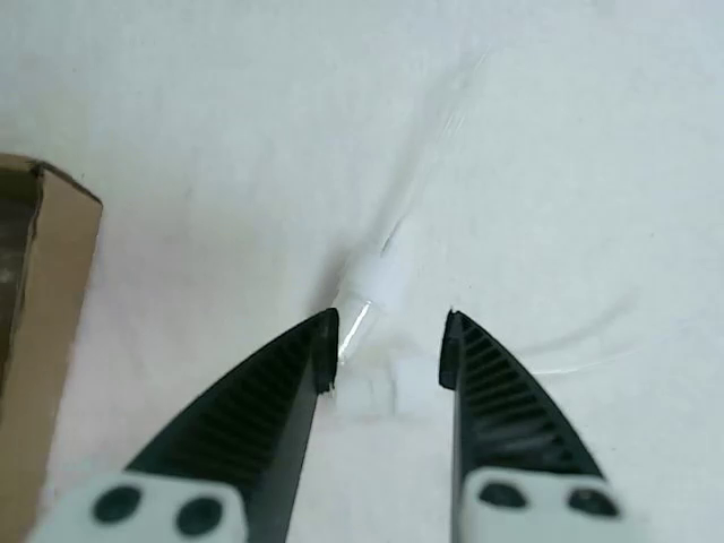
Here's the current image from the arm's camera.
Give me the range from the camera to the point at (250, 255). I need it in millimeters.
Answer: 209 mm
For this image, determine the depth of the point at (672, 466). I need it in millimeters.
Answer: 228 mm
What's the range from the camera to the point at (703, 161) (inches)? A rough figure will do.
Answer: 10 in
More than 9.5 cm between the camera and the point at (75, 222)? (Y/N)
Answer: Y
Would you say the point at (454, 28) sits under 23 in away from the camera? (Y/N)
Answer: Y
